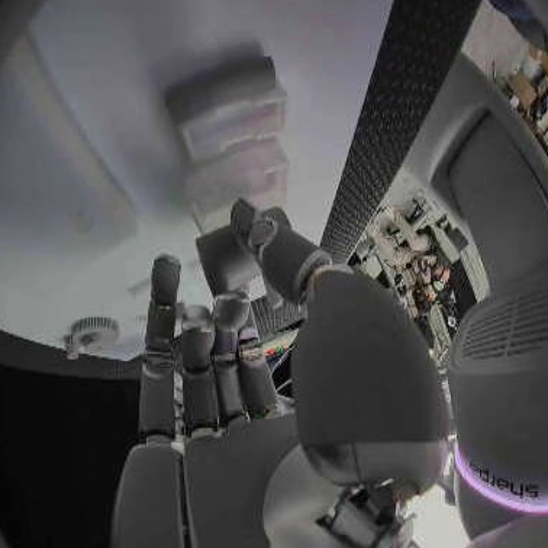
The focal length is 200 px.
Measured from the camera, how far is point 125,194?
97 mm

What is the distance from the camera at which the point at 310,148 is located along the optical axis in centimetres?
13.2

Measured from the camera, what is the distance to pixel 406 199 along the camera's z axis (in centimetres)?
185.9

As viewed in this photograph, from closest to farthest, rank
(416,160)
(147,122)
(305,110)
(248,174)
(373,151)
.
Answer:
(147,122)
(305,110)
(248,174)
(373,151)
(416,160)

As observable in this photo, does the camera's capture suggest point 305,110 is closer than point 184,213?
Yes

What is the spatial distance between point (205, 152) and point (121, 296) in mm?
146

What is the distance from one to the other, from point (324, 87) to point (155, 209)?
12.2 centimetres

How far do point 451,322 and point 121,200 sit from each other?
3078mm

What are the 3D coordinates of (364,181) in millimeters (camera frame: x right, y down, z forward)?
(99, -84, 196)

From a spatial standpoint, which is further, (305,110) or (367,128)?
(367,128)

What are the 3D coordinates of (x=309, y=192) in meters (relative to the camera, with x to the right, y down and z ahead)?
(0.031, -0.059, 0.169)

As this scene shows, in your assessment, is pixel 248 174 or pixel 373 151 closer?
pixel 248 174

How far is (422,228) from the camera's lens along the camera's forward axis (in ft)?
6.352

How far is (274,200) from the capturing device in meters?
0.161

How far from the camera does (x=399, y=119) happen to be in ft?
0.450

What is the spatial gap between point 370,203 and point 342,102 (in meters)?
0.158

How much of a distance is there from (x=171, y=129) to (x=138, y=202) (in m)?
0.045

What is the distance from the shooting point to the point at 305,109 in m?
0.106

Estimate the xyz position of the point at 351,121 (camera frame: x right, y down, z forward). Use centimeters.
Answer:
(5.5, -9.2, 12.2)

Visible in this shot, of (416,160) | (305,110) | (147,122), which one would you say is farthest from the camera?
(416,160)

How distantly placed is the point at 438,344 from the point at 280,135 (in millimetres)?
3302

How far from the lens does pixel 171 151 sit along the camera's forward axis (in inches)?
3.72

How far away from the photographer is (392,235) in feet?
7.148
